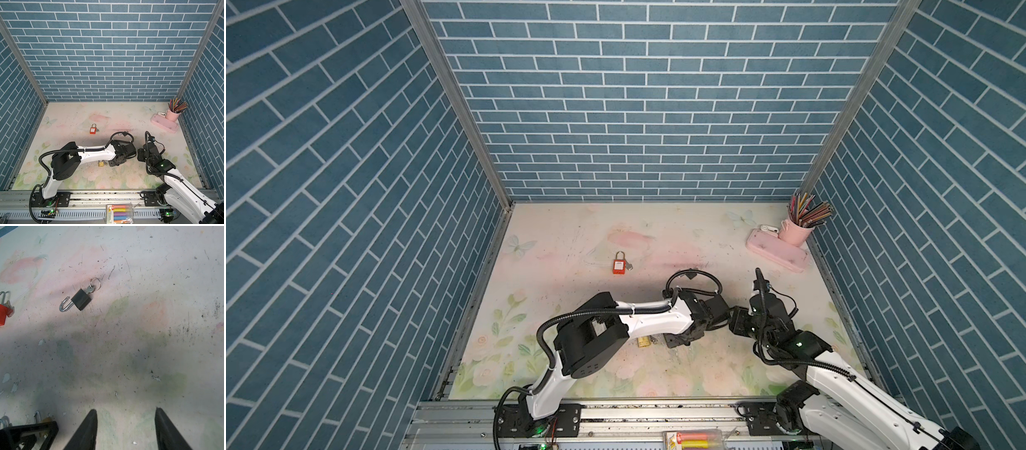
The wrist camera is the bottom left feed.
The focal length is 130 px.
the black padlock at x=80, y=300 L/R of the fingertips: Left
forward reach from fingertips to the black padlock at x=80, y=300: 17.5 centimetres
